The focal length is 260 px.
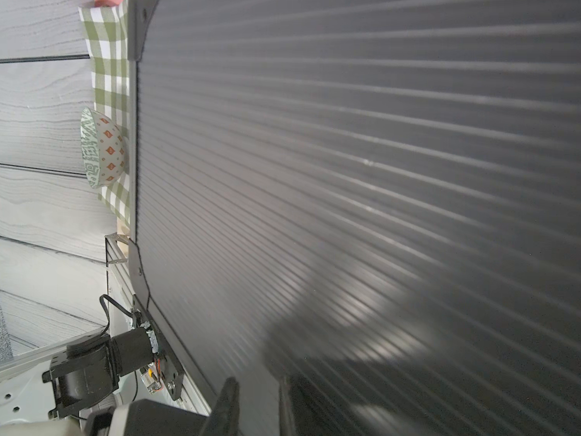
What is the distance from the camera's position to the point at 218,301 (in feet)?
0.386

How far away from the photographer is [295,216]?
0.258 ft

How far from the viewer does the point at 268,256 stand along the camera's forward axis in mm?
90

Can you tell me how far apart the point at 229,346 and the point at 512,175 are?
11.5 centimetres

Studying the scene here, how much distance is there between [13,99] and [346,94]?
604 millimetres

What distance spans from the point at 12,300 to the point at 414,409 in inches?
36.10

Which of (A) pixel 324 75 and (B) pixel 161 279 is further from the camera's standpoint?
(B) pixel 161 279

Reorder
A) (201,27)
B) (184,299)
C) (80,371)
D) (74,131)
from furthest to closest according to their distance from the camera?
(74,131), (80,371), (184,299), (201,27)

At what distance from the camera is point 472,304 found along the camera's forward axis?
0.183 feet

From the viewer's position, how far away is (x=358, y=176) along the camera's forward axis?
0.064 meters

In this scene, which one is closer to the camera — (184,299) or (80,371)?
(184,299)

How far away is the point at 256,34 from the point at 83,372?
0.427m

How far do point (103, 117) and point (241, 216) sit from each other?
0.392 metres

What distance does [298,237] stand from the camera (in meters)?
0.080

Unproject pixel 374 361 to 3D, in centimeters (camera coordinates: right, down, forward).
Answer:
(2.2, 3.6, 7.2)

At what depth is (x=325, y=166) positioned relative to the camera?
0.225 ft

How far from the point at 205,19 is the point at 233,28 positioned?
1.6 centimetres

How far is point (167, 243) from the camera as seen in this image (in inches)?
5.64

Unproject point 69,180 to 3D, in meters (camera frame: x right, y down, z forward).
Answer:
(-0.419, -0.067, 0.450)

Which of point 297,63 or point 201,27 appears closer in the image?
point 297,63

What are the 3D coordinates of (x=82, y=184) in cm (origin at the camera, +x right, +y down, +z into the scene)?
(-39.4, -5.9, 45.3)

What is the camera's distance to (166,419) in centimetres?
12.9

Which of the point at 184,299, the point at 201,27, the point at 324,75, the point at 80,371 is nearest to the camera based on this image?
the point at 324,75
